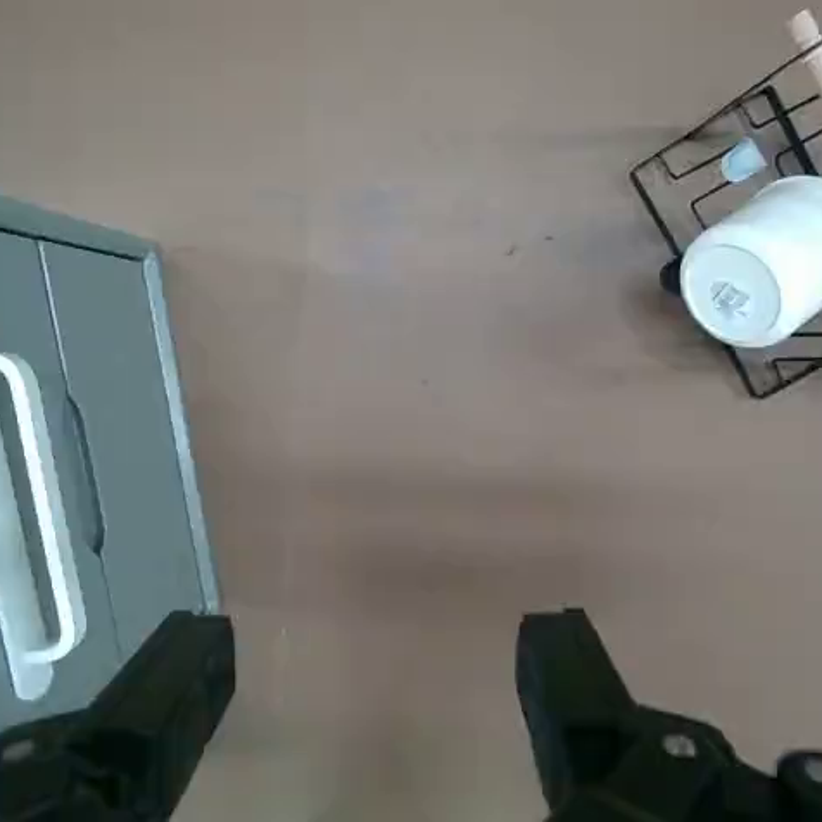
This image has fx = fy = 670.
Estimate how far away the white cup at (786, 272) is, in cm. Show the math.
Actual size ≈ 8.2 cm
Endpoints: (741, 209), (816, 312)
Size in the image = √((816 - 741)² + (312 - 209)²) = 127 px
Depth = focal length · actual size / size in the image = 670 · 8.2 / 127 = 43.3 cm
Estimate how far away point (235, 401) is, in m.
0.595
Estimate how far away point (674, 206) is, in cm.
56.4
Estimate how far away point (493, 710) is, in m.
0.625
